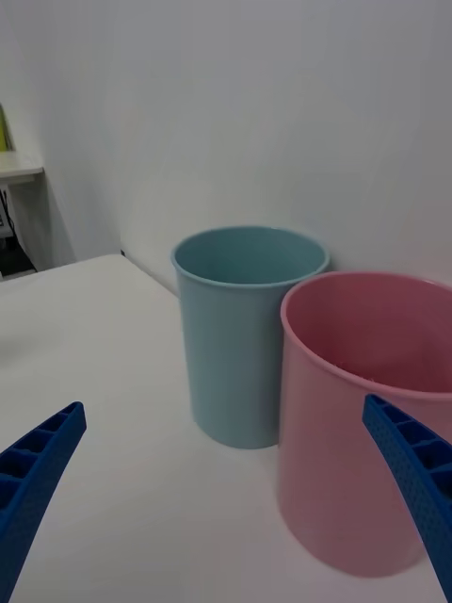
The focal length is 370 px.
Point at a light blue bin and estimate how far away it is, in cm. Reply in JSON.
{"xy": [231, 296], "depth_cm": 33.3}
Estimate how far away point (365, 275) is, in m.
0.331
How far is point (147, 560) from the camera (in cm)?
33.4
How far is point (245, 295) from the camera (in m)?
0.330
